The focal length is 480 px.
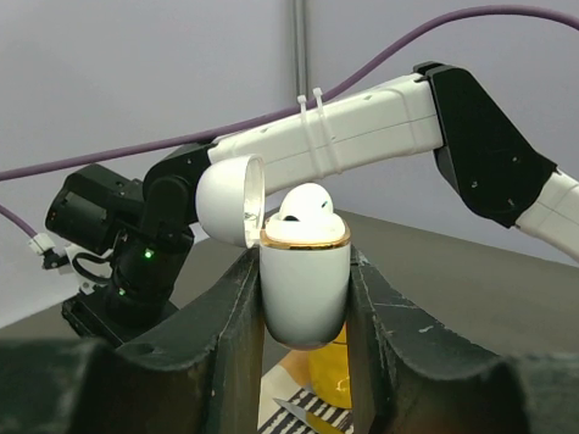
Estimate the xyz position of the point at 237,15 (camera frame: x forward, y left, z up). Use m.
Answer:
(0.896, 0.100, 0.386)

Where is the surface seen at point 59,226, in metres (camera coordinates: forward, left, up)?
(0.412, 0.197, -0.008)

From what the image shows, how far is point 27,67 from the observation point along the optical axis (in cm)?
65.0

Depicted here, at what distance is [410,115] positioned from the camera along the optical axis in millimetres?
353

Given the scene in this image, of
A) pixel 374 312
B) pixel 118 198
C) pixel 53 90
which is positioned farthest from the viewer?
pixel 53 90

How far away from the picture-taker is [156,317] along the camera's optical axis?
1.520 feet

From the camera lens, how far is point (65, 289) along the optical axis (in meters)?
0.77

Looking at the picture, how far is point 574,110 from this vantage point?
71.5 cm

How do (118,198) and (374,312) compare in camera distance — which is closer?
(374,312)

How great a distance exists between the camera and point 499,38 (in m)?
0.76

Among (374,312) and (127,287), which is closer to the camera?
(374,312)

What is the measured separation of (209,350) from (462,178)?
316 millimetres

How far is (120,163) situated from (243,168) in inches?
28.01

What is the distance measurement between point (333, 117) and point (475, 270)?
19.09 inches

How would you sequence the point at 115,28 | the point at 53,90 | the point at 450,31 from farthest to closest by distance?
the point at 450,31 → the point at 115,28 → the point at 53,90

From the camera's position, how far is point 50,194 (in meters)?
0.71

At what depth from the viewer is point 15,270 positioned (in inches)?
27.58

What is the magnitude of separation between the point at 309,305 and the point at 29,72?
69.0cm

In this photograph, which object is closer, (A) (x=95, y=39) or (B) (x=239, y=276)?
(B) (x=239, y=276)

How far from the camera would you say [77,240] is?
416mm

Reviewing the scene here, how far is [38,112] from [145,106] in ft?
0.57

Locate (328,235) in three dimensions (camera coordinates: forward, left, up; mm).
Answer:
(112, -9, -4)

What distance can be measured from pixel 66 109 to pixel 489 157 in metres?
0.61
